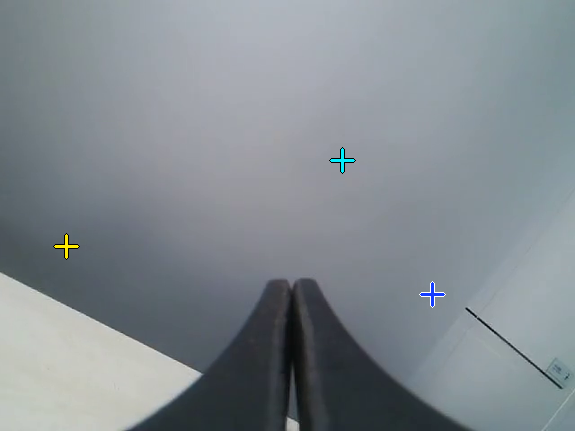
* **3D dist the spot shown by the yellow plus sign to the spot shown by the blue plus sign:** 33.6 inches.
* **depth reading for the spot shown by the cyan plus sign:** 39.2 inches.
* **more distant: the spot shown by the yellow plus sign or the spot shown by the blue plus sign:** The spot shown by the blue plus sign.
